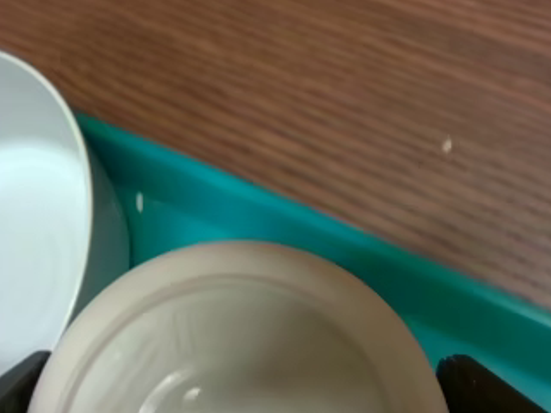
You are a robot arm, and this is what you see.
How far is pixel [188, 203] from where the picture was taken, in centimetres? It's about 17.3 centimetres away.
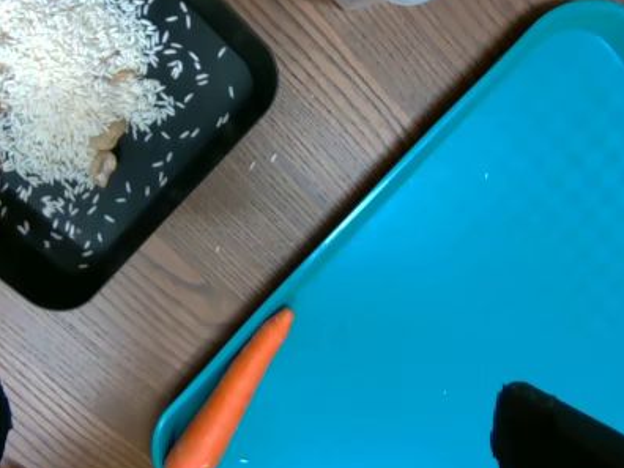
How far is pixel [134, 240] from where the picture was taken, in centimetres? It's about 30.0 centimetres away.
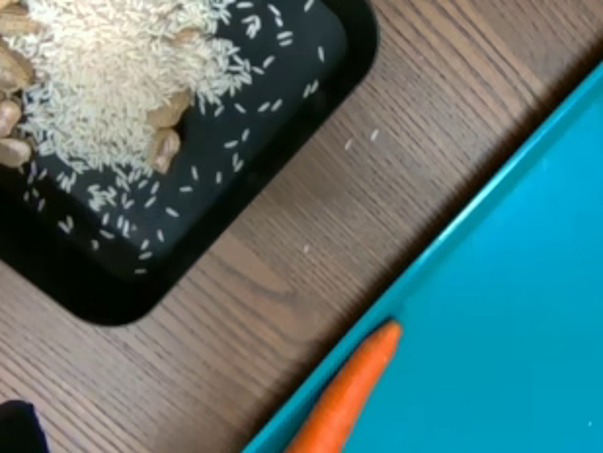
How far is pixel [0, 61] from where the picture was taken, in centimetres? It's about 29.0 centimetres away.
